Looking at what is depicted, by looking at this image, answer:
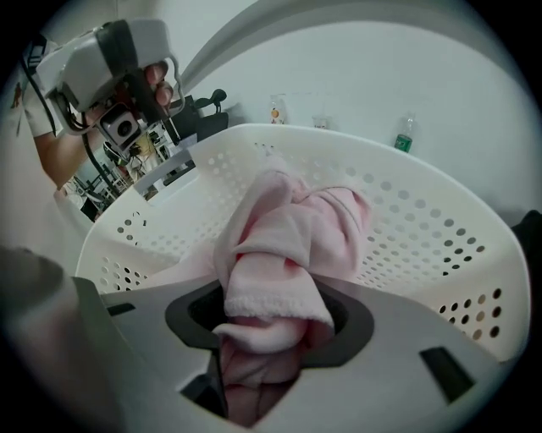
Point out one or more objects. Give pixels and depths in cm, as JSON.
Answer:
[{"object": "pink garment", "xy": [279, 254], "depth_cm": 8.1}]

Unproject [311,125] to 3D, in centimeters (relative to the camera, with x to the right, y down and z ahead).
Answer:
(23.6, -49.6, 61.8)

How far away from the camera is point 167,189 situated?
1.747 feet

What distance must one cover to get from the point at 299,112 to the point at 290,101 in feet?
0.286

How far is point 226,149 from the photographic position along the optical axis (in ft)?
0.563

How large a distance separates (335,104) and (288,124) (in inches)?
12.94

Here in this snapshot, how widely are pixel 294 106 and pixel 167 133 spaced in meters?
1.260

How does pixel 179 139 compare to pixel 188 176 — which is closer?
pixel 188 176

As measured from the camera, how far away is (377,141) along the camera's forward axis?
1.401ft

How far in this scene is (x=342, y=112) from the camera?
45.7 centimetres

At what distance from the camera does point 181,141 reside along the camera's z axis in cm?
127.8

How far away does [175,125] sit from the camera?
1.159 metres

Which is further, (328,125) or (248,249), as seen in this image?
(328,125)

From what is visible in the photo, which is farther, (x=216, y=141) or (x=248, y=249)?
(x=216, y=141)

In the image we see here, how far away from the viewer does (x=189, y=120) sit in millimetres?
1250

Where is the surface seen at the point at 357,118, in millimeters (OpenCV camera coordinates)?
(395, -424, 425)

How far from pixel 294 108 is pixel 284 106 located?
2.90 inches

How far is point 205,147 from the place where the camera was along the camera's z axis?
15.3 centimetres
